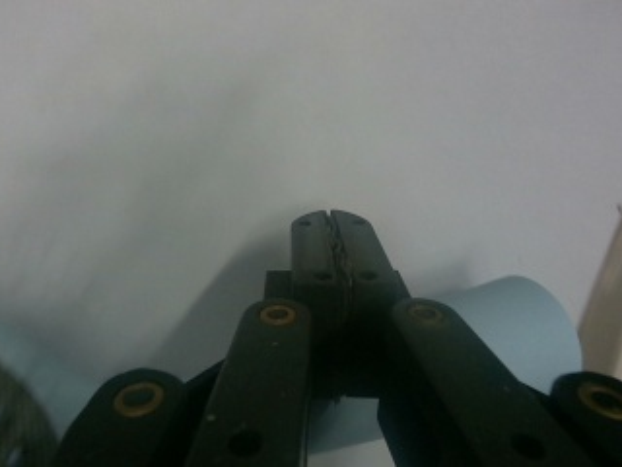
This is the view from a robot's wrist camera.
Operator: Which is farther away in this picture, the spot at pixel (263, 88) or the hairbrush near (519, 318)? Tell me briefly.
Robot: My answer is the spot at pixel (263, 88).
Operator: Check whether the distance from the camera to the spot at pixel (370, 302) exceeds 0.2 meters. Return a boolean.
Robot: false
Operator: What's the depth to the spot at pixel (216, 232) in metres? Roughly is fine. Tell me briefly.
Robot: That's 0.12 meters.
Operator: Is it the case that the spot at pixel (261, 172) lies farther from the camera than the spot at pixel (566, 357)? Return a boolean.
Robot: true
